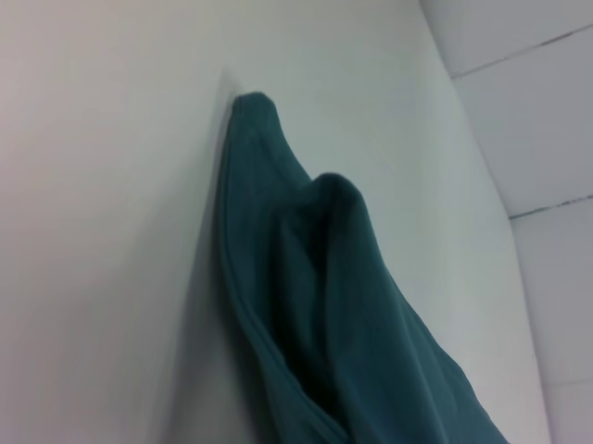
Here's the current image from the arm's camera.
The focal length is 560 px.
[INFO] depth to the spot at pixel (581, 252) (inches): 41.2
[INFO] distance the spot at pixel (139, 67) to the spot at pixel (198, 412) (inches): 5.0
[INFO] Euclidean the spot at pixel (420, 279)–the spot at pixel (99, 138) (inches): 13.7
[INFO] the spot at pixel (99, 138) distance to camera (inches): 7.3
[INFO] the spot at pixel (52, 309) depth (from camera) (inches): 6.0
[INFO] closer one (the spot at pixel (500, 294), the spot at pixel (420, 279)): spot at pixel (420, 279)
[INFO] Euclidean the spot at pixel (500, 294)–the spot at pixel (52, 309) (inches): 30.4
